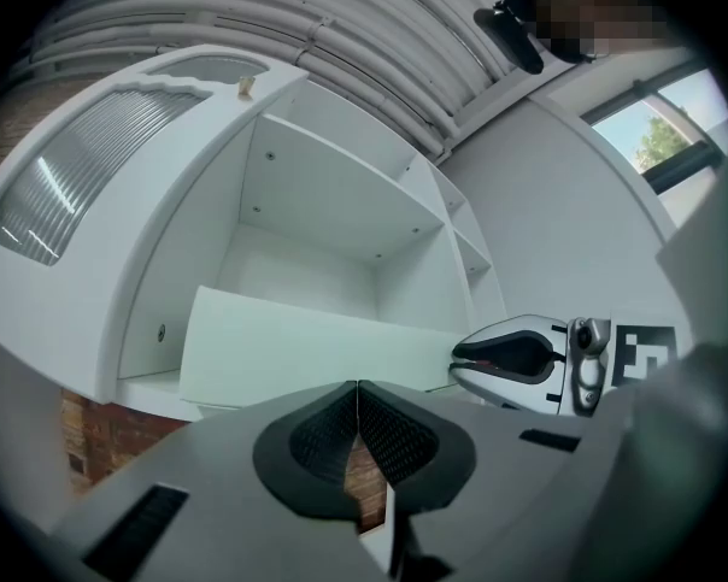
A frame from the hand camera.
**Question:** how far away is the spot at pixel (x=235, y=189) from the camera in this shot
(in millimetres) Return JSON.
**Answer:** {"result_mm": 232}

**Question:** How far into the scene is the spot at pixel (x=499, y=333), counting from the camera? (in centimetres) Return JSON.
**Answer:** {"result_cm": 15.4}

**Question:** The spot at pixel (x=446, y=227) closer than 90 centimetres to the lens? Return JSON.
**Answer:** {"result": true}

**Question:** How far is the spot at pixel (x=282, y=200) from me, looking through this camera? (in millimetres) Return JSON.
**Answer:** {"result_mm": 306}

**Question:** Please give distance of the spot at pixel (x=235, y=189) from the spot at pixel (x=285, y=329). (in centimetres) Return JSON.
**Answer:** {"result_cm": 26.9}

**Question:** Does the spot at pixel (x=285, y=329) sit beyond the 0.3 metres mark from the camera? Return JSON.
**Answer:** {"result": false}

